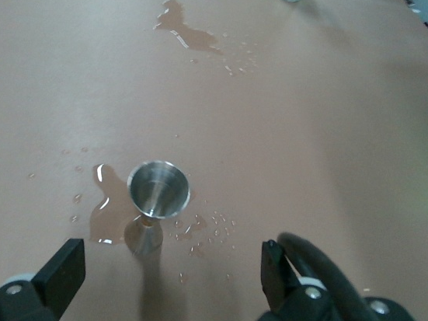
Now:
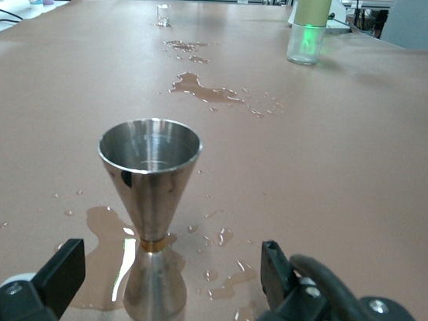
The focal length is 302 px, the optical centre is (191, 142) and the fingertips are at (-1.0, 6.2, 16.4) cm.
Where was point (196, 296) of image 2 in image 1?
[169, 238]
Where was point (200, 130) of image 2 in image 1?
[179, 86]
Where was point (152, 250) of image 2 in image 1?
[147, 225]
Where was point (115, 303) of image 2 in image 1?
[118, 239]
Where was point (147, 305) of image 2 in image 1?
[140, 242]
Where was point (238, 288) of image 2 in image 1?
[194, 234]
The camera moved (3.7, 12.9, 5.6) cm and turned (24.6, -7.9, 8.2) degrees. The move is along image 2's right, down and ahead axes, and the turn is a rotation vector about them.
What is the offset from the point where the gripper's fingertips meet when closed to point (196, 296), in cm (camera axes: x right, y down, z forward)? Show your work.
Match in image 1: (169, 238)
Lens distortion: small
With the camera's turn undone = (169, 238) rotated by (-24.6, 7.9, -8.2) degrees = (240, 416)
Parallax in y = 416 - 296 = 120 px
Pixels from centre = 416 - 142 = 274 px
Depth = (focal length * move down - pixels from centre * move ahead) / parallax = (302 * 12.9 - 274 * 5.6) / 120 = (3895.8 - 1534.4) / 120 = 2361.4 / 120 = 19.7 cm
Right of the camera = (x - centre x) * depth / focal length = (196 - 191) * 19.7 / 302 = 0.3 cm
Down from the camera = (y - centre y) * depth / focal length = (296 - 142) * 19.7 / 302 = 10.0 cm
Offset = (right, down, depth) - fingertips = (0.3, 10.0, 19.7) - (-1.0, 6.2, 16.4) = (1.3, 3.8, 3.3) cm
Between the fingers? no
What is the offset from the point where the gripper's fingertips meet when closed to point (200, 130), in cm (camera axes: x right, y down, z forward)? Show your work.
Match in image 1: (179, 86)
Lens distortion: small
With the camera's turn undone = (179, 86) rotated by (-24.6, 7.9, -8.2) degrees = (223, 217)
Parallax in y = 217 - 130 = 87 px
Pixels from centre = 217 - 142 = 75 px
Depth = (focal length * move down - pixels from centre * move ahead) / parallax = (302 * 12.9 - 75 * 5.6) / 87 = (3895.8 - 420) / 87 = 3475.8 / 87 = 40.0 cm
Right of the camera = (x - centre x) * depth / focal length = (200 - 191) * 40.0 / 302 = 1.2 cm
Down from the camera = (y - centre y) * depth / focal length = (130 - 142) * 40.0 / 302 = -1.6 cm
Offset = (right, down, depth) - fingertips = (1.2, -1.6, 40.0) - (-1.0, 6.2, 16.4) = (2.2, -7.8, 23.6) cm
Between the fingers? no
